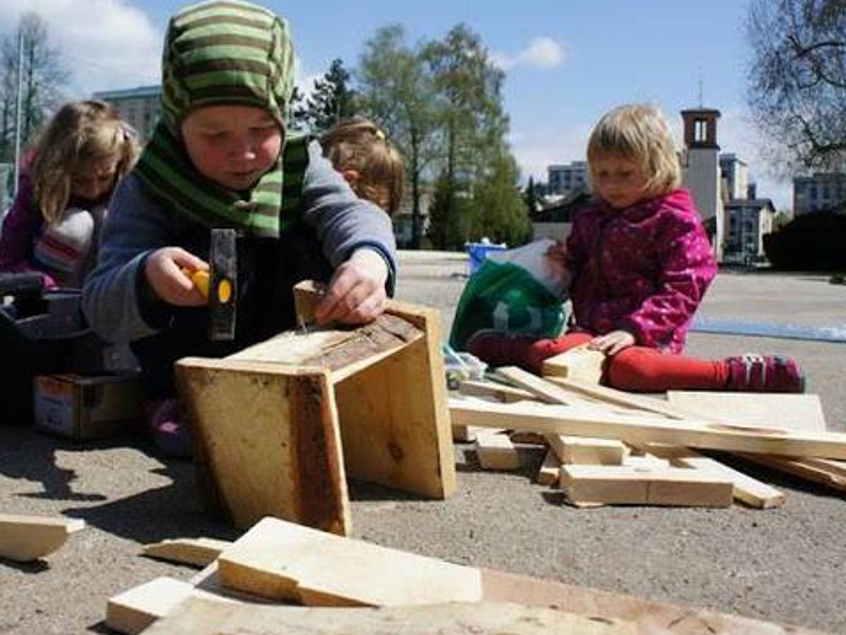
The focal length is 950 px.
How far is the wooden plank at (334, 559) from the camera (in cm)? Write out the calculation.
Edge pixels: (235, 541), (476, 601)
Physical size: about 37.1 cm
Size in the image = sqrt((476 - 235)^2 + (601 - 541)^2) = 248 px
Depth = focal length * physical size / size in the image = 950 * 37.1 / 248 = 142.1 cm
